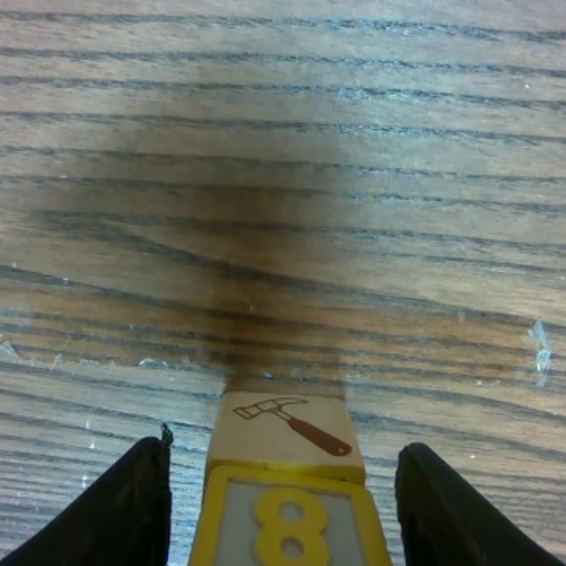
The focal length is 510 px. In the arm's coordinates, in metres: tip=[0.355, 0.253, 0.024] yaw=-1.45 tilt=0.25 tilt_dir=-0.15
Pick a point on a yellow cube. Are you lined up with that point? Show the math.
Yellow cube: at (282, 519)
Spot straight below the gripper: (296, 468)
Error right in the picture ≈ -0.004 m
Error up in the picture ≈ 0.002 m
Picture right, in the arm's axes = (cos(yaw), sin(yaw)) = (cos(-1.45), sin(-1.45)) = (0.121, -0.993)
Picture up, in the arm's axes = (-sin(yaw), cos(yaw)) = (0.993, 0.121)
Move = error right × picture right + error up × picture up = -0.004 × (0.121, -0.993) + 0.002 × (0.993, 0.121) = (0.002, 0.004) m
Goal = tip + move = (0.355, 0.253) + (0.002, 0.004) = (0.357, 0.257) m
Distance to move = √(0.002² + 0.004²) = 0.004 m
Lined up (within 0.02 m)? 0.004 < 0.02, so yes
